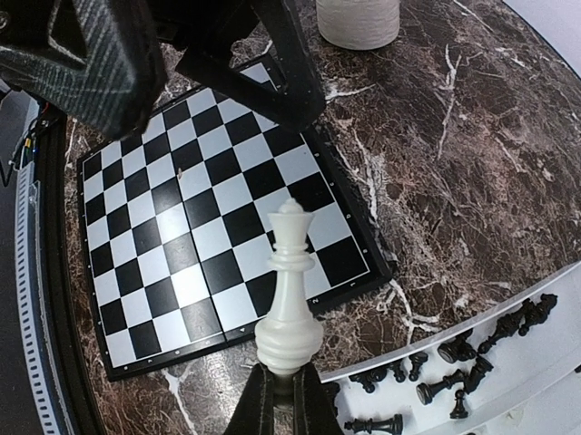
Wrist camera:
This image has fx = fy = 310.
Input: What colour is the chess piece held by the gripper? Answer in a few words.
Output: White
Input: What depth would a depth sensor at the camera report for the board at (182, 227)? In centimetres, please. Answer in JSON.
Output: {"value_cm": 27.7}
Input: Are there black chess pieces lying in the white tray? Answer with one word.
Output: Yes
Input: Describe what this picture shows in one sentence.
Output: A gripper holds a chess piece above a dark marbled surface with an empty chessboard on it, while a white tray of black chess pieces sits at the lower right.
